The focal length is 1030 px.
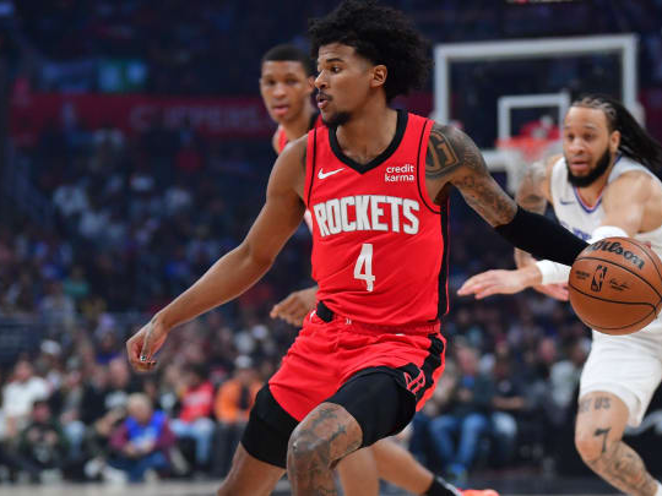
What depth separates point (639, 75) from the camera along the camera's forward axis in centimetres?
1635

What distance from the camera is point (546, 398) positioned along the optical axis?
415 inches

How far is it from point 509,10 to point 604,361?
9.61 m

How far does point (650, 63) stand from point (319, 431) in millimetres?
14577

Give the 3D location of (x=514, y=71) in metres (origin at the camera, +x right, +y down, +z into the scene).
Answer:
(1.97, -1.90, 11.02)

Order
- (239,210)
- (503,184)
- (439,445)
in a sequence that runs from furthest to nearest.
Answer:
(239,210) → (503,184) → (439,445)

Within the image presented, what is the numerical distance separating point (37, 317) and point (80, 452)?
3.66m

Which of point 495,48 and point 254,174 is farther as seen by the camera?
point 254,174

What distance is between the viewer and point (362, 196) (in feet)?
12.3

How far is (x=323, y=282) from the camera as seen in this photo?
12.8 ft

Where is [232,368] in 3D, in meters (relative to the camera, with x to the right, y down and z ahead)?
(-1.21, 1.47, 12.63)

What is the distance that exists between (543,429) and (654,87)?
7.87m

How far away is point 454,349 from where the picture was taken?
39.2 feet

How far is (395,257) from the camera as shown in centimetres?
375

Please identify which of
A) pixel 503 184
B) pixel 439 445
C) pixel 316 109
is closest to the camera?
pixel 316 109

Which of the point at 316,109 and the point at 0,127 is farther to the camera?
the point at 0,127

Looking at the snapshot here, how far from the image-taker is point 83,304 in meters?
15.4

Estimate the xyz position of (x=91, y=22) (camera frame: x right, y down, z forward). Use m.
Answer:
(-4.66, -4.38, 20.09)

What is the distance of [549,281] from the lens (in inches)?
177

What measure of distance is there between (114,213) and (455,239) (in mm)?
5964

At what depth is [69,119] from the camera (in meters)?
18.9

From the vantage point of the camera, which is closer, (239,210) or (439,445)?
(439,445)

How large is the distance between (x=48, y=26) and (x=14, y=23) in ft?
2.08
